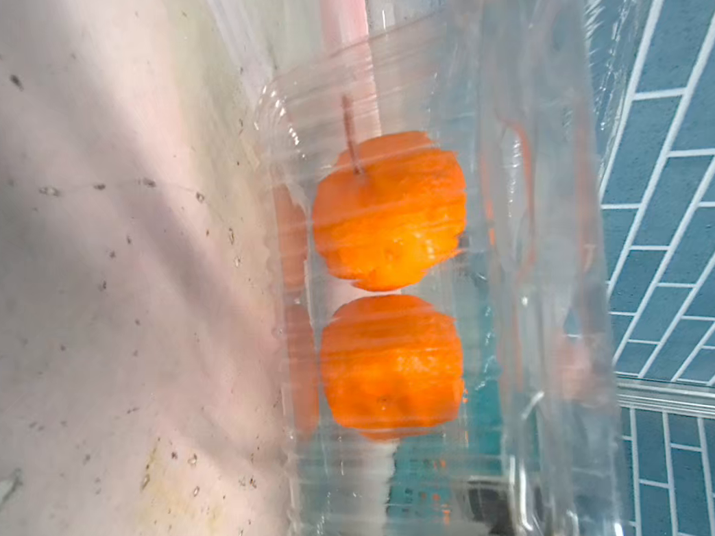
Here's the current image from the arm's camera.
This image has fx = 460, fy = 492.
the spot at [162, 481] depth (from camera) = 0.116m
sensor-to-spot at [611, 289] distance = 0.705m
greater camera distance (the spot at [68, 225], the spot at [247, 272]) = the spot at [247, 272]
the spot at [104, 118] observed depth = 0.095m
